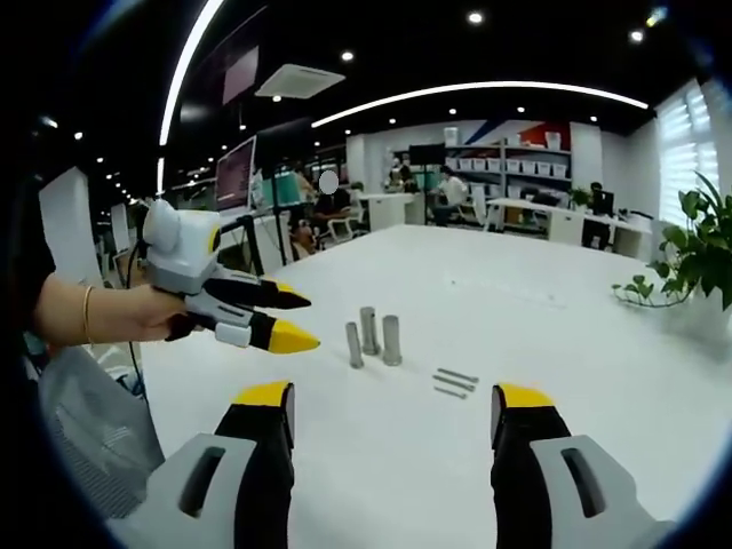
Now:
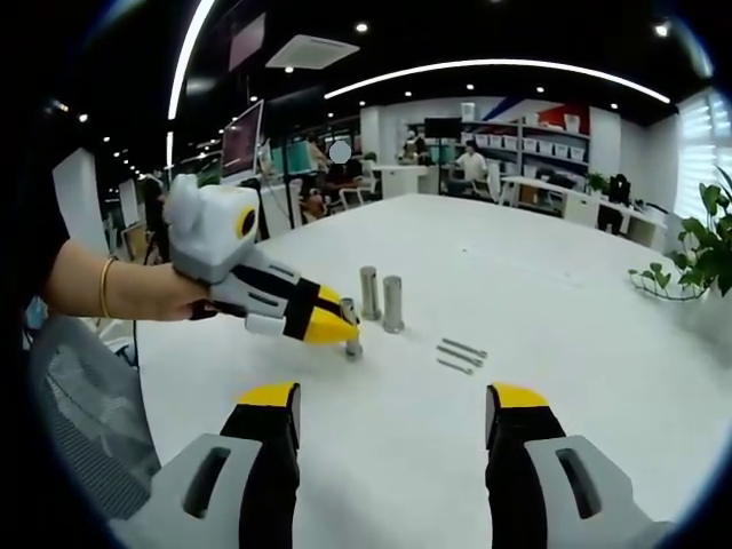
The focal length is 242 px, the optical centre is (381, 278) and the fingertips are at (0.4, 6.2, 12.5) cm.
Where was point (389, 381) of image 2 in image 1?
[388, 410]
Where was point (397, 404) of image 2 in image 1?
[399, 428]
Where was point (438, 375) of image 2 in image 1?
[433, 403]
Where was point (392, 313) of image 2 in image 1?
[391, 349]
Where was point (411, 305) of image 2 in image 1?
[407, 340]
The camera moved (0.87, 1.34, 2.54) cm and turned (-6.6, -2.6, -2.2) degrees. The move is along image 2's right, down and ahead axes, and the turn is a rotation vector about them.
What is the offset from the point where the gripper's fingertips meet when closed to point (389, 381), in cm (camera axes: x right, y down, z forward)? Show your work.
Match in image 1: (388, 410)
Lens distortion: too large to triangulate
Estimated depth: about 21.2 cm
Right of the camera: about 0.8 cm
Down from the camera: about 9.6 cm
Offset = (right, down, depth) - fingertips = (0.8, 9.6, 21.2) - (0.4, 6.2, 12.5) = (0.4, 3.4, 8.7) cm
If I closed now, would that point be between the fingertips? no
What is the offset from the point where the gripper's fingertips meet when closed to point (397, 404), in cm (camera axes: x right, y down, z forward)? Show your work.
Match in image 1: (399, 428)
Lens distortion: too large to triangulate
Estimated depth: about 18.9 cm
Right of the camera: about 1.4 cm
Down from the camera: about 10.9 cm
Offset = (right, down, depth) - fingertips = (1.4, 10.9, 18.9) - (0.4, 6.2, 12.5) = (1.0, 4.7, 6.4) cm
If I closed now, would that point be between the fingertips? no
